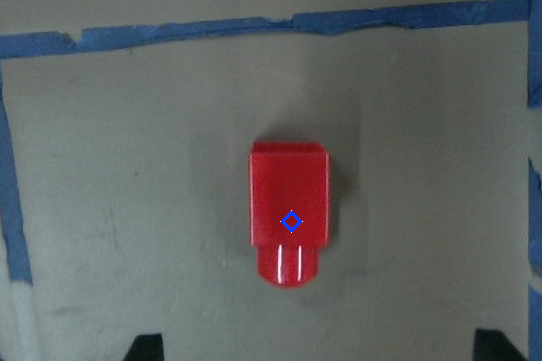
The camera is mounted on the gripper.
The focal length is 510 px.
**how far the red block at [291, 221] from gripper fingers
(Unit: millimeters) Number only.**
49

